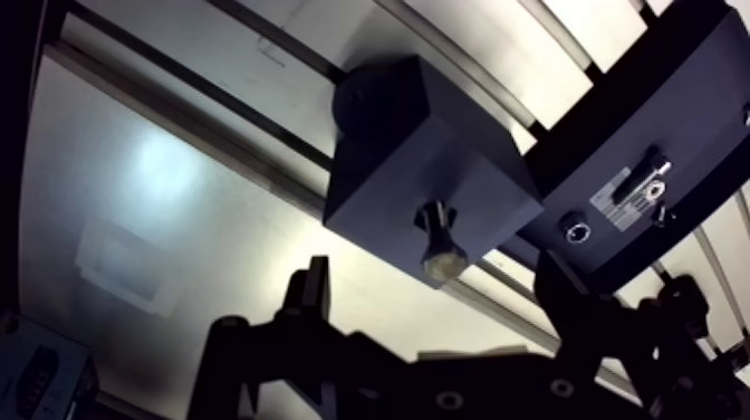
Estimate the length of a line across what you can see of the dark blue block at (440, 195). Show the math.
Physical size ≈ 11.1 cm
Opposite edges: (333, 108), (499, 243)
Size in the image = √((499 − 333)² + (243 − 108)²) = 214 px
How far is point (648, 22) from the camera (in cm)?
18.7
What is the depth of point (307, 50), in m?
0.218
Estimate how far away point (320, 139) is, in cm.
24.7
